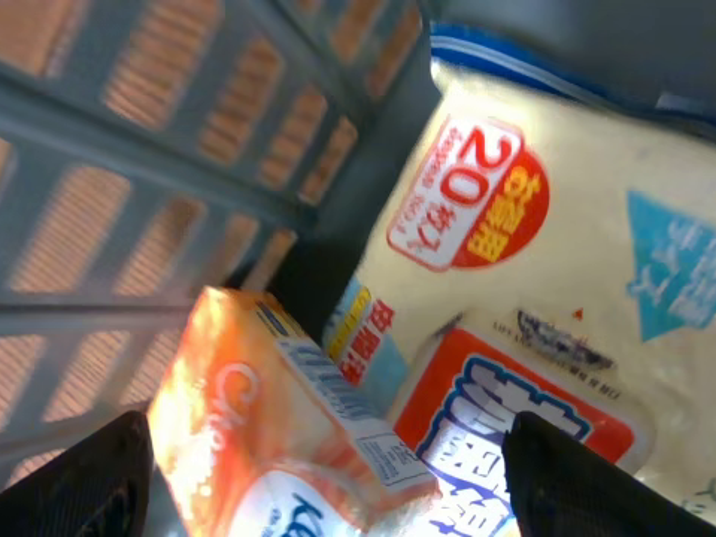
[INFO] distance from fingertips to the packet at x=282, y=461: 0.4 inches
